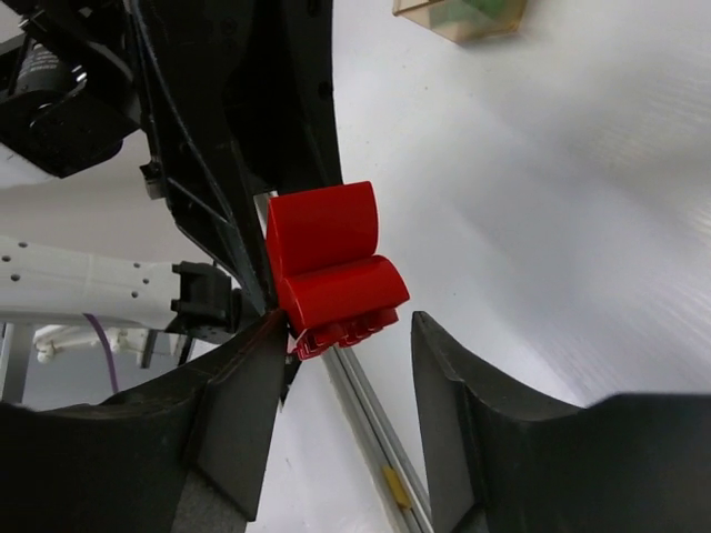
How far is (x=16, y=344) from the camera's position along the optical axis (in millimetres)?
1065

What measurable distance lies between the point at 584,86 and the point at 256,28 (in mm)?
205

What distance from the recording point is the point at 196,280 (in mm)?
501

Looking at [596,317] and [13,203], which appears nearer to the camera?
[596,317]

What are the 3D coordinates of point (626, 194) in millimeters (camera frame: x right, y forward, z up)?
(144, 238, 38)

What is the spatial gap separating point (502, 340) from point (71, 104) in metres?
0.291

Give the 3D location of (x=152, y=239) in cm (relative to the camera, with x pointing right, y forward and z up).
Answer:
(-37.9, 77.3, 4.3)

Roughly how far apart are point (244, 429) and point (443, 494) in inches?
1.77

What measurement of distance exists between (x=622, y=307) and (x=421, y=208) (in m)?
0.190

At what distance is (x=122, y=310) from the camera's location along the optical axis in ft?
1.476

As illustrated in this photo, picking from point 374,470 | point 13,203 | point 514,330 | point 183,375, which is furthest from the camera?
point 13,203

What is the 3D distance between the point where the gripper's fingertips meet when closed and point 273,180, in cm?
7.0

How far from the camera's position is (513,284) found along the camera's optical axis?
0.292 meters

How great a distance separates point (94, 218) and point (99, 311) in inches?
13.33

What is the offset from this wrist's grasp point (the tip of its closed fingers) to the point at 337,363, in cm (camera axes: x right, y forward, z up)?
(-2.4, 32.0, -8.9)

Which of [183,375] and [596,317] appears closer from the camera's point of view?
[183,375]

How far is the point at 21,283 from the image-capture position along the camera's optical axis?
0.394 metres

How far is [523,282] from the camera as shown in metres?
0.286

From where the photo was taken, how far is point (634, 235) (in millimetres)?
231

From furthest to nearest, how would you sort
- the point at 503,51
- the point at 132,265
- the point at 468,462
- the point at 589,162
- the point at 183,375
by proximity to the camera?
the point at 132,265 → the point at 503,51 → the point at 589,162 → the point at 183,375 → the point at 468,462

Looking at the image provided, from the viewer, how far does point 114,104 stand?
0.237m

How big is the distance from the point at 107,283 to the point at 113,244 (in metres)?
0.360

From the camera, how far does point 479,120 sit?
1.113 feet

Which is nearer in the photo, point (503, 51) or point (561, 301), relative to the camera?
point (561, 301)

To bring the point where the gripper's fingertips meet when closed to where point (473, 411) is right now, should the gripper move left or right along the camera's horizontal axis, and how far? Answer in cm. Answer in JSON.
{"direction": "right", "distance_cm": 2.2}

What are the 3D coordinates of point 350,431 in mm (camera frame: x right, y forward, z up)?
(-14, 422, -163)

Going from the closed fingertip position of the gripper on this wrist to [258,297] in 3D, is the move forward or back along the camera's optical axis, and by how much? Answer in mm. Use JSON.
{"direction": "forward", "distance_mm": 21}
